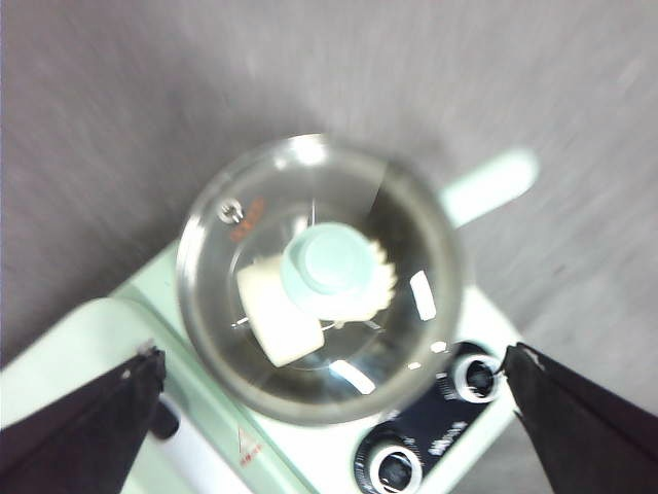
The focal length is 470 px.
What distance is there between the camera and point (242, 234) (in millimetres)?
266

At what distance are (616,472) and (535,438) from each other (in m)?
0.028

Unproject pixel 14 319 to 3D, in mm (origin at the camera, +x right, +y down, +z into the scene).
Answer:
(-250, 56, 364)

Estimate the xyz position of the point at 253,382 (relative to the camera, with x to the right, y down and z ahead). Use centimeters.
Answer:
(-4.4, 7.1, 24.6)

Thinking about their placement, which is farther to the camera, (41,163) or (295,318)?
(41,163)

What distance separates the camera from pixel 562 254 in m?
0.433

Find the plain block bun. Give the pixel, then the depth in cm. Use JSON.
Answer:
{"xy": [276, 314], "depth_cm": 26.3}

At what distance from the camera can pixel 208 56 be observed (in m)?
0.423

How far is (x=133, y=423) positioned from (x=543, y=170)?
433 millimetres

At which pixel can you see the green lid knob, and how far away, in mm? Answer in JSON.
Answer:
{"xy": [326, 263], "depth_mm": 210}

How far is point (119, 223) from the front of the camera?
0.387m

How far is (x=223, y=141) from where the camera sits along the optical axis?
1.351 feet

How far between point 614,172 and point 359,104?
10.07 inches

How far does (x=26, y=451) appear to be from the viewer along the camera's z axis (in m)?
0.077

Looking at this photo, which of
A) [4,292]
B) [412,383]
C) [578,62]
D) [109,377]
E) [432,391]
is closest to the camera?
[109,377]

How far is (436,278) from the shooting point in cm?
26.6

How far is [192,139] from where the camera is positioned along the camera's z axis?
1.340 ft

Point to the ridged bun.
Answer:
[379, 293]

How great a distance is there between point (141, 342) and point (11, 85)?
274 mm

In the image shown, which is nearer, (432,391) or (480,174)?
(480,174)
